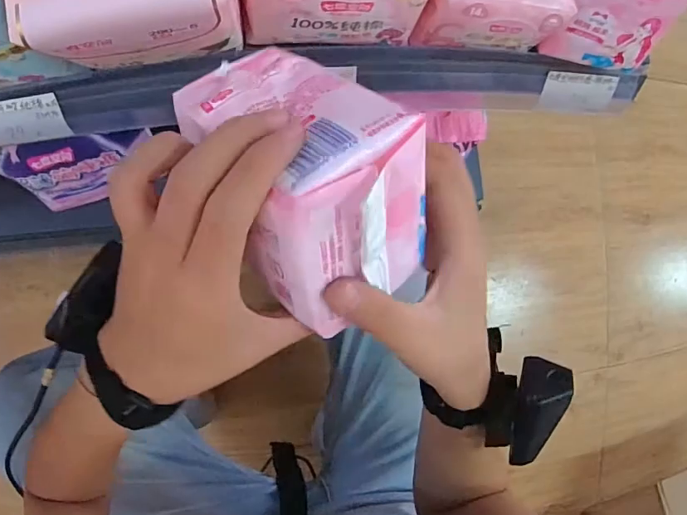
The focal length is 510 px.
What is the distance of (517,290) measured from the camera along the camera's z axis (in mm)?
887

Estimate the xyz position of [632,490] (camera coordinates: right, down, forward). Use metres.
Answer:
(0.652, 0.502, 0.899)

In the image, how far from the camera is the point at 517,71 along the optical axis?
31.8 cm

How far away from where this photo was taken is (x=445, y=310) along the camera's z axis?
23.4 cm

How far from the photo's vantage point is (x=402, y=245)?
21.9 cm

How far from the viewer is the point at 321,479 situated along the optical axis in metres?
0.560

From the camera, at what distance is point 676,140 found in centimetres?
98.8

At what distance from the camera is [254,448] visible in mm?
876

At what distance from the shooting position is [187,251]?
0.177 m

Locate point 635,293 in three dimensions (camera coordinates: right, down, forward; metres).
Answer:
(0.601, 0.075, 0.913)

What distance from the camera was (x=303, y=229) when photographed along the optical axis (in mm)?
175

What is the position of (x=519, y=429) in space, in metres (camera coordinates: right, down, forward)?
(0.101, 0.095, 0.261)
